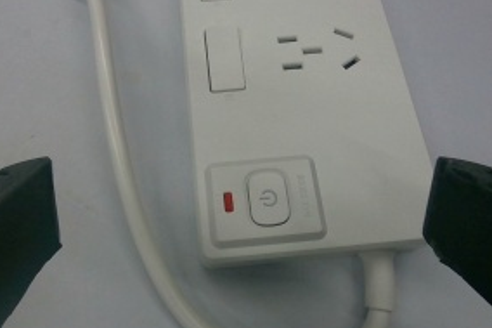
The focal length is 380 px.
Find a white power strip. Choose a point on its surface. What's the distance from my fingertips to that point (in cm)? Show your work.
Where the fingertips would meet: pixel (233, 167), depth ≈ 11.2 cm
White power strip: pixel (312, 165), depth ≈ 13.3 cm
Ahead = object depth − fingertip depth = 13.3 − 11.2 = 2.1 cm
Right of the fingertips ≈ 3.0 cm
Down from the fingertips ≈ 0.1 cm
Distance = √(ahead² + right² + down²) = √(2.1² + 3.0² + 0.1²) = 3.7 cm
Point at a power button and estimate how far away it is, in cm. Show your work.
Position in the image: (269, 210)
Edges: (265, 171), (272, 225)
Apparent size = √((272 − 265)² + (225 − 171)²) = 54 px
True size ≈ 1.8 cm
Distance = focal length × true size / apparent size = 380 × 1.8 / 54 = 12.7 cm
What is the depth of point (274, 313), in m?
0.14
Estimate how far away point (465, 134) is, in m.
0.16
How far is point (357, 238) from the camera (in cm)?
12.5
